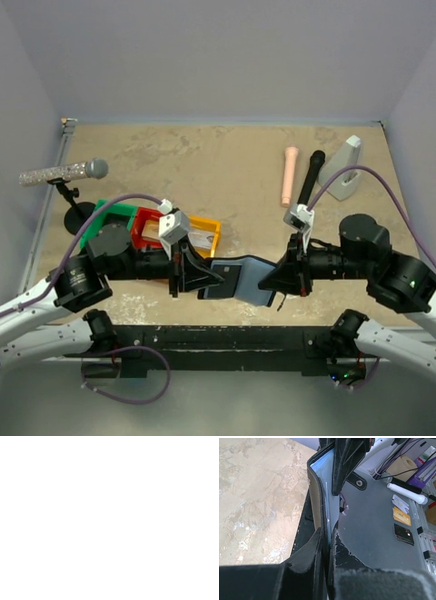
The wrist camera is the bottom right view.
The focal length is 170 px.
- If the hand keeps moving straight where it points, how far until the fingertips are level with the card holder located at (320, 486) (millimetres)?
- 12 mm.
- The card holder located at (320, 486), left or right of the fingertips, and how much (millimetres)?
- 5 mm to the left.
